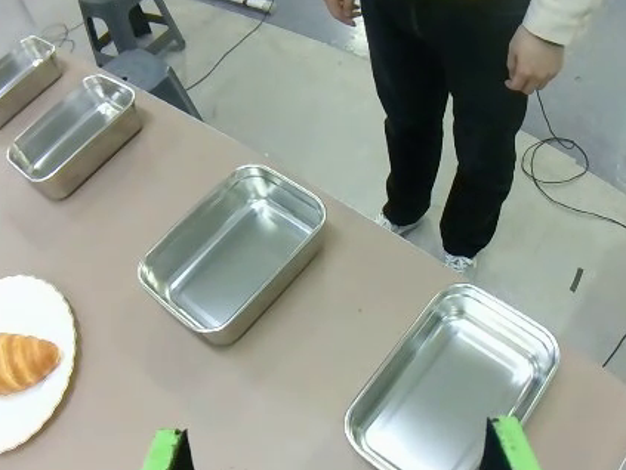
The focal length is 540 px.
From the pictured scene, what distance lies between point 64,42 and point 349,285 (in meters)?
2.69

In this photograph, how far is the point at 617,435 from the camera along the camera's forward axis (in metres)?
0.43

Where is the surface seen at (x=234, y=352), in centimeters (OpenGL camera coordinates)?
(-7.9, -11.7, -52.0)

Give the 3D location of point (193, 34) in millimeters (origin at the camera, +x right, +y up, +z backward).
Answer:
(-571, 976, -2417)

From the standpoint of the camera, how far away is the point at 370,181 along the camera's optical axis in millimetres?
1789

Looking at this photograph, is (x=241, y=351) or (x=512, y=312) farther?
(x=241, y=351)

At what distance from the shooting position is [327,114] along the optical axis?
6.538 feet

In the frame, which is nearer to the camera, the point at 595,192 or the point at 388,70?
the point at 388,70

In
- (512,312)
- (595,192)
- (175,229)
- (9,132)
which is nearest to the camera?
(512,312)

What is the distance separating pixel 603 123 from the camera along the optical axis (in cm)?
181.4

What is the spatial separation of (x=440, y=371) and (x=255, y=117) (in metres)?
1.70

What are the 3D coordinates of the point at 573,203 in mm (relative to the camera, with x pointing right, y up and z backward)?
(862, 121, -1630)

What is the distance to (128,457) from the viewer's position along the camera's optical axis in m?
0.47

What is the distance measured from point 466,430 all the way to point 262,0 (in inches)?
95.29

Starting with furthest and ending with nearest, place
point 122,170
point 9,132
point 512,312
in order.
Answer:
point 9,132 → point 122,170 → point 512,312

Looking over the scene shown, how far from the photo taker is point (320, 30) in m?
2.30

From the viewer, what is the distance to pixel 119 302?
0.57 m

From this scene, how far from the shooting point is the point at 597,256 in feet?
4.95

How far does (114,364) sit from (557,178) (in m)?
1.60

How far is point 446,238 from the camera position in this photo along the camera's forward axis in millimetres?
1461

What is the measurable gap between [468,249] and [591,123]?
86.5cm

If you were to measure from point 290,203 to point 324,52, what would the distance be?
5.878ft
